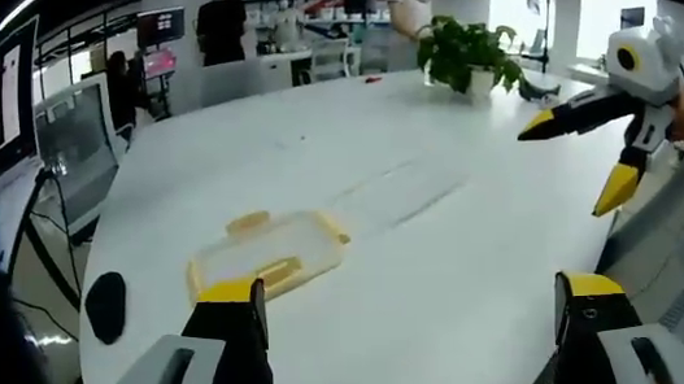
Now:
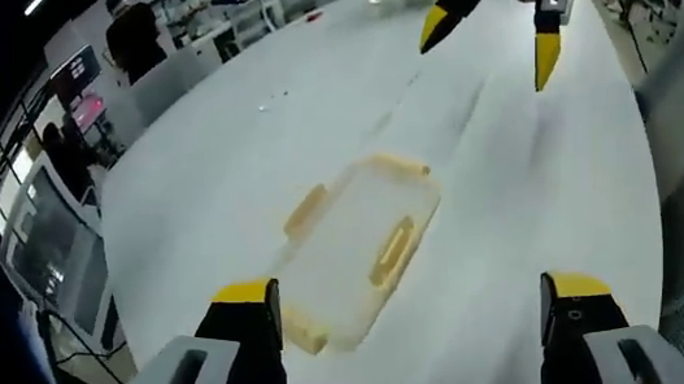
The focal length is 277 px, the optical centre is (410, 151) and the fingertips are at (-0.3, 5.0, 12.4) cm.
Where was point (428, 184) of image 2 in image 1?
[337, 250]
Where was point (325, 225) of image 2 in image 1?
[256, 240]
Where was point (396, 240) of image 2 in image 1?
[275, 267]
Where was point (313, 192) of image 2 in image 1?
[258, 213]
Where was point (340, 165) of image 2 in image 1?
[295, 207]
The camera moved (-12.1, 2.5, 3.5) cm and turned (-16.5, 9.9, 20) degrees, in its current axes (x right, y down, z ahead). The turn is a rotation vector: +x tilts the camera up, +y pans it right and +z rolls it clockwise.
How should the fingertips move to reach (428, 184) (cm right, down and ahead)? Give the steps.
In image 1: (337, 250)
Lens distortion: small
With the camera's turn undone = (337, 250) rotated by (16.5, -9.9, -20) degrees = (316, 197)
Parallax in x = 316 - 428 = -112 px
Pixels from centre = 316 - 410 = -94 px
Depth = (focal length * move right - pixels from centre * move ahead) / parallax = (277 * (-12.1) - (-94) * 3.5) / (-112) = (-3351.7 - (-329)) / (-112) = -3022.7 / (-112) = 27.0 cm
Right of the camera = (x - centre x) * depth / focal length = (428 - 410) * 27.0 / 277 = 1.8 cm
Down from the camera = (y - centre y) * depth / focal length = (184 - 151) * 27.0 / 277 = 3.2 cm
From the fingertips = (right, down, depth) - fingertips = (1.8, 3.2, 27.0) - (-0.3, 5.0, 12.4) = (2.1, -1.8, 14.6) cm
Between the fingers? no
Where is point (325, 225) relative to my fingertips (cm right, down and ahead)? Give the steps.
In image 1: (256, 240)
Lens distortion: too large to triangulate
Depth: about 25.4 cm
Right of the camera: about -8.3 cm
Down from the camera: about 7.1 cm
From the fingertips = (right, down, depth) - fingertips = (-8.3, 7.1, 25.4) - (-0.3, 5.0, 12.4) = (-8.0, 2.1, 13.0) cm
Between the fingers? no
